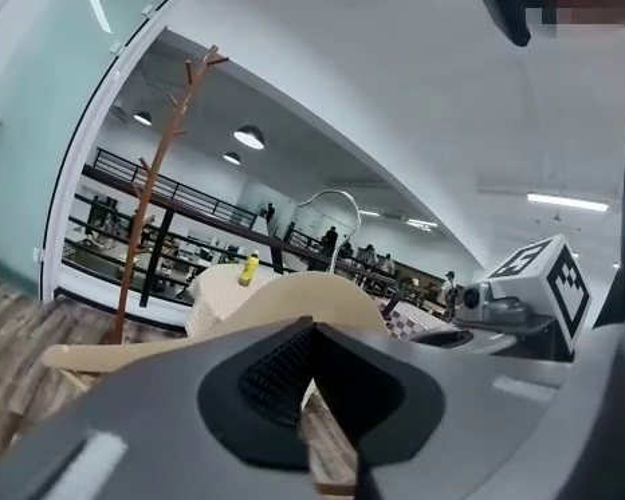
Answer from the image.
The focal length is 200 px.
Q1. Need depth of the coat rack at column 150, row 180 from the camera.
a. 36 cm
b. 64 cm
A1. b. 64 cm

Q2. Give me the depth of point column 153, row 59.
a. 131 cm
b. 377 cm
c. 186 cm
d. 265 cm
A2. d. 265 cm

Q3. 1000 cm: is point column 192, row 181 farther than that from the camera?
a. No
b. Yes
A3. a. No

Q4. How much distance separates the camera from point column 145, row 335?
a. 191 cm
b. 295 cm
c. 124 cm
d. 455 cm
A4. c. 124 cm

